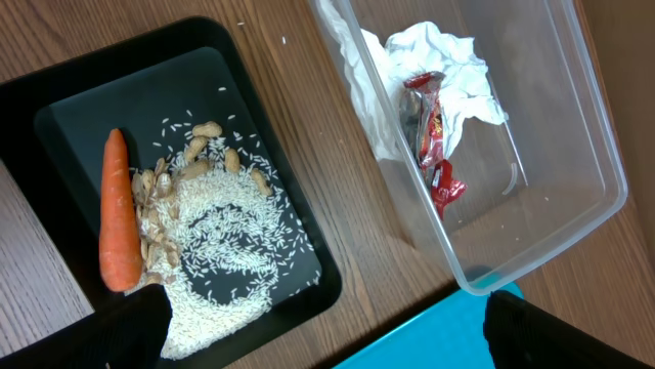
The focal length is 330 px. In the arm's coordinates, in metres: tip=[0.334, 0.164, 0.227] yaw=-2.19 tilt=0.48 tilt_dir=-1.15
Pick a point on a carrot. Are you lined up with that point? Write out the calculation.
Carrot: pixel (121, 262)
Where the gripper would land: (266, 209)
Offset right in the image ≈ -0.118 m
Offset up in the image ≈ -0.039 m
Image right, in the arm's axes = (cos(yaw), sin(yaw)) = (cos(-2.19), sin(-2.19)) = (-0.580, -0.814)
Image up, in the arm's axes = (-sin(yaw), cos(yaw)) = (0.814, -0.580)
Move = offset right × image right + offset up × image up = -0.118 × (-0.580, -0.814) + (-0.039) × (0.814, -0.580) = (0.037, 0.119) m
New position = tip + move = (0.334, 0.164) + (0.037, 0.119) = (0.371, 0.283) m
Distance to move = √(0.037² + 0.119²) = 0.125 m
Lined up (within 0.02 m)? 0.125 ≥ 0.02, so no
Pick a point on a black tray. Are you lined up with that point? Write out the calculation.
Black tray: pixel (55, 179)
Where the gripper would land: (266, 209)
Offset right in the image ≈ -0.173 m
Offset up in the image ≈ 0.028 m
Image right, in the arm's axes = (cos(yaw), sin(yaw)) = (cos(-2.19), sin(-2.19)) = (-0.580, -0.814)
Image up, in the arm's axes = (-sin(yaw), cos(yaw)) = (0.814, -0.580)
Move = offset right × image right + offset up × image up = -0.173 × (-0.580, -0.814) + 0.028 × (0.814, -0.580) = (0.123, 0.125) m
New position = tip + move = (0.334, 0.164) + (0.123, 0.125) = (0.457, 0.289) m
Distance to move = √(0.123² + 0.125²) = 0.175 m
Lined up (within 0.02 m)? 0.175 ≥ 0.02, so no
